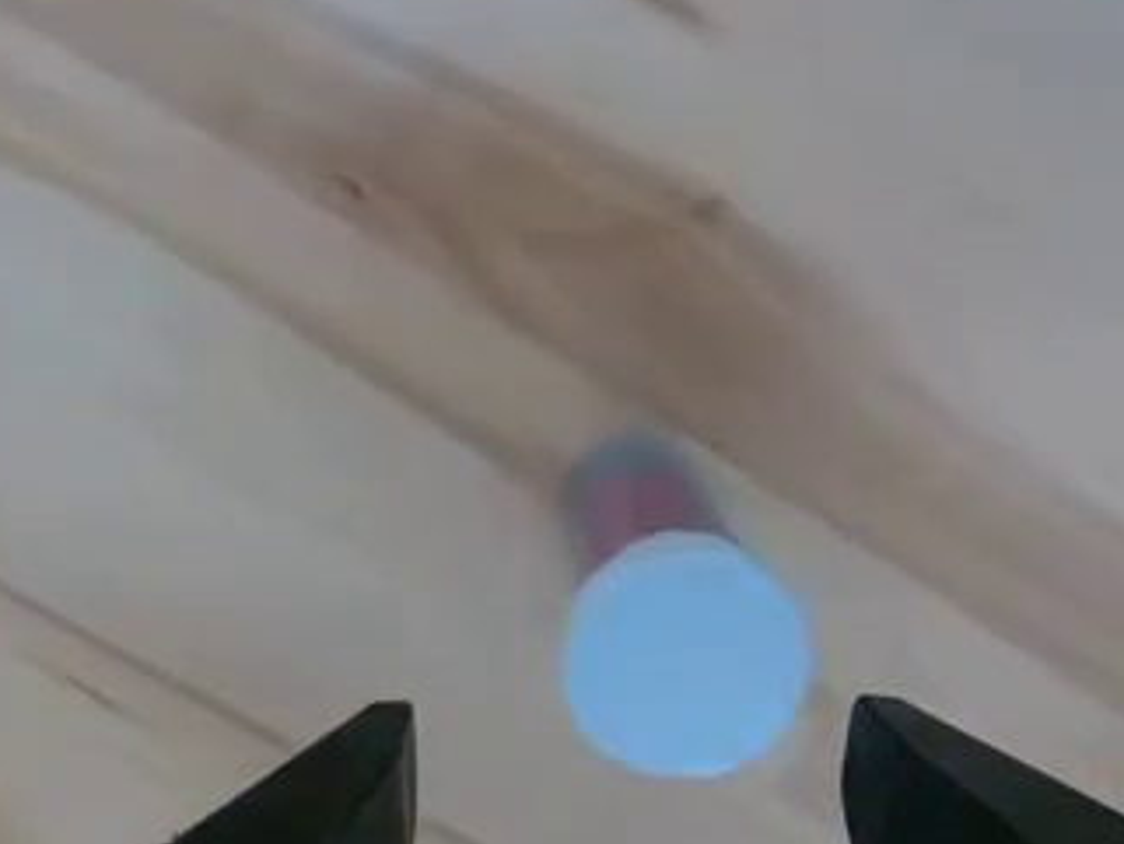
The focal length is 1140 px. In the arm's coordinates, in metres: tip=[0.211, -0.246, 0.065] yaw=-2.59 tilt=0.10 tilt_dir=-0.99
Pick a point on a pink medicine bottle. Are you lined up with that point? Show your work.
Pink medicine bottle: at (688, 649)
Where the gripper would land: (631, 691)
Offset right in the picture ≈ 0.005 m
Offset up in the picture ≈ 0.005 m
Picture right, in the arm's axes = (cos(yaw), sin(yaw)) = (cos(-2.59), sin(-2.59)) = (-0.852, -0.524)
Picture up, in the arm's axes = (-sin(yaw), cos(yaw)) = (0.524, -0.852)
Move = offset right × picture right + offset up × picture up = 0.005 × (-0.852, -0.524) + 0.005 × (0.524, -0.852) = (-0.002, -0.007) m
Goal = tip + move = (0.211, -0.246) + (-0.002, -0.007) = (0.209, -0.253) m
Distance to move = √((-0.002)² + (-0.007)²) = 0.007 m
Lined up (within 0.02 m)? 0.007 < 0.02, so yes
